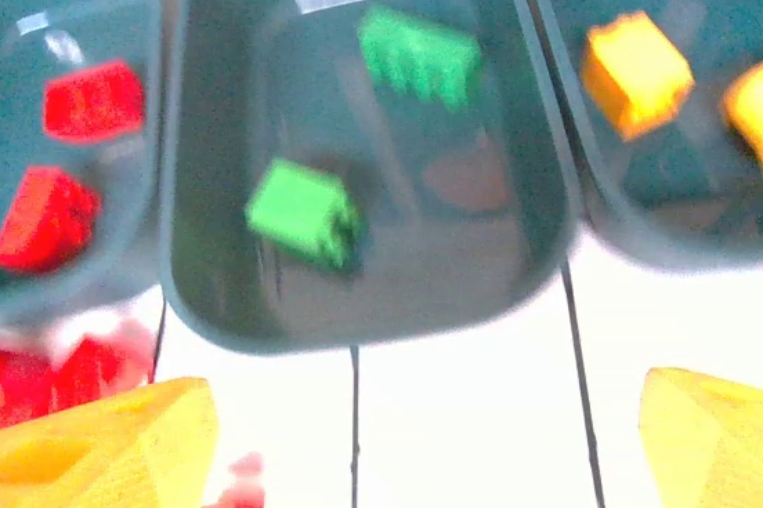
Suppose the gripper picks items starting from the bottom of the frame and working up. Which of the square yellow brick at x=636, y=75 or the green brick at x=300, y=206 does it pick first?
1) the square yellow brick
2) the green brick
2
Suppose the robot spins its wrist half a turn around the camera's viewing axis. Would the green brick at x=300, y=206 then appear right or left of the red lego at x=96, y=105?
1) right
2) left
2
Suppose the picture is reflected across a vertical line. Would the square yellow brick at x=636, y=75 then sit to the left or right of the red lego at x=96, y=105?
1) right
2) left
2
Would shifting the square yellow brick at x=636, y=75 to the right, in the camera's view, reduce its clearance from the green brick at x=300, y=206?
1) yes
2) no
2
